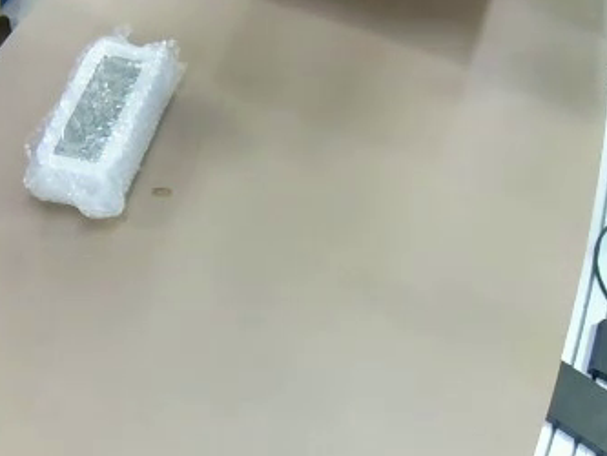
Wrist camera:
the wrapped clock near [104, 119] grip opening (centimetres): 8.7
